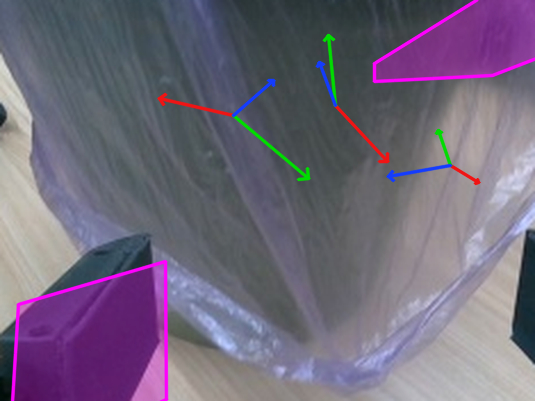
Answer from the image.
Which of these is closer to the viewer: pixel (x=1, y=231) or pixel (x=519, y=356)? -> pixel (x=519, y=356)
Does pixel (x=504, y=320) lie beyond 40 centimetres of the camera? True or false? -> false
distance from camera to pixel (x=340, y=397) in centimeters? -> about 23.3 centimetres
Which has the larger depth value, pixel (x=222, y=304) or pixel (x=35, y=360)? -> pixel (x=222, y=304)
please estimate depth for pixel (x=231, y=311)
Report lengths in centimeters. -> about 19.3 centimetres
